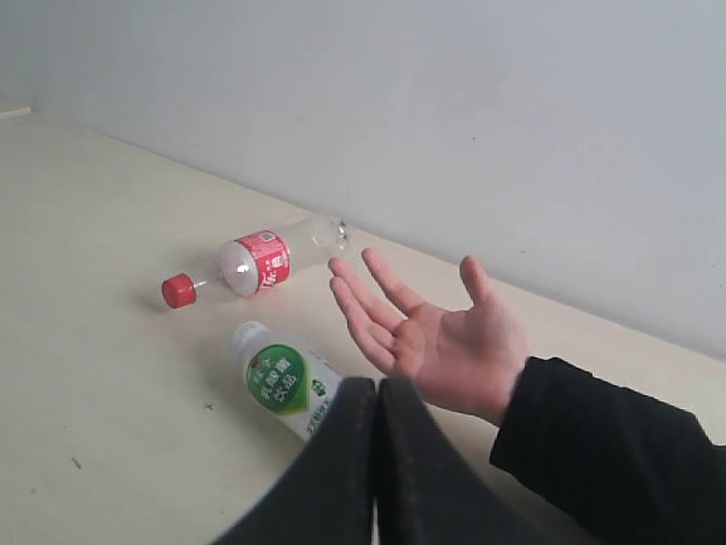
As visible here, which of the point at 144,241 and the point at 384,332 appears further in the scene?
the point at 144,241

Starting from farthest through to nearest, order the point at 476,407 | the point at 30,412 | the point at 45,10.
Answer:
1. the point at 45,10
2. the point at 30,412
3. the point at 476,407

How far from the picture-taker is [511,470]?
0.415m

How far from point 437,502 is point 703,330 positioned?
2.360 ft

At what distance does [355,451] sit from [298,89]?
744 mm

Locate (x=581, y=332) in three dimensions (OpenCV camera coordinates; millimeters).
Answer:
(246, 68, 697)

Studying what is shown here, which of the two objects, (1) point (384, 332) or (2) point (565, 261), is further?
(2) point (565, 261)

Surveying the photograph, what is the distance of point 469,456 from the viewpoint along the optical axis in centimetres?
52.0

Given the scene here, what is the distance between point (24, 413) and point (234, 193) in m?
0.441

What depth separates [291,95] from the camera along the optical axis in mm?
790

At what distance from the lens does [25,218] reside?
0.733 metres

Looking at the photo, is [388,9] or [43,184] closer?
[388,9]

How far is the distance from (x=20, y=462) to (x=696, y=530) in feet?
1.448

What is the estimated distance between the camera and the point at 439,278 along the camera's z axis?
752 mm

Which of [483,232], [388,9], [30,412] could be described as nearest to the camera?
[30,412]

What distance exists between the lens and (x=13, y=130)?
0.942 metres

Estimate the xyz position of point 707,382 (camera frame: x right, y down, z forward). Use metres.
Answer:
(0.359, 0.114, 0.651)

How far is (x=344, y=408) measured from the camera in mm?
102

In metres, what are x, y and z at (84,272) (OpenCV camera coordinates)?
(-0.292, 0.000, 0.661)

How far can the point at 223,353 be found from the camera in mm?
584

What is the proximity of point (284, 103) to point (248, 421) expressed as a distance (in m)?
0.442

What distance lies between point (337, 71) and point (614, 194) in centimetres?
35.1

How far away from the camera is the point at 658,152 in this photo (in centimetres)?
62.6
